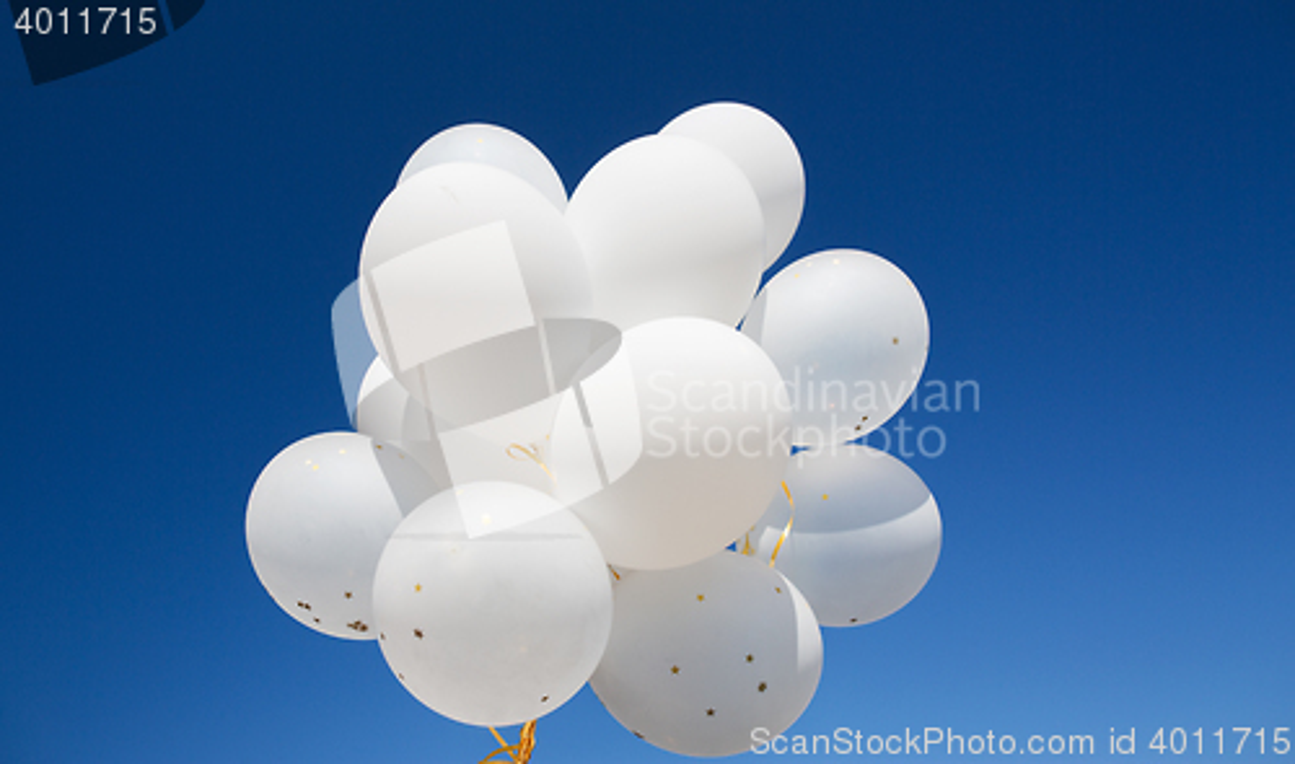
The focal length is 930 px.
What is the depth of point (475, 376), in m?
1.063
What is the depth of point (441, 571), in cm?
93.1
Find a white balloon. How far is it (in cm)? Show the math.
Location: (472, 291)
Endpoints: (451, 164), (490, 418)
Span in the image = sqrt((490 - 451)**2 + (418 - 164)**2) = 257 px
Physical span ~ 29.0 cm
Depth = focal length * physical span / span in the image = 930 * 29.0 / 257 = 104.9 cm
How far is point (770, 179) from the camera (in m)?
1.378
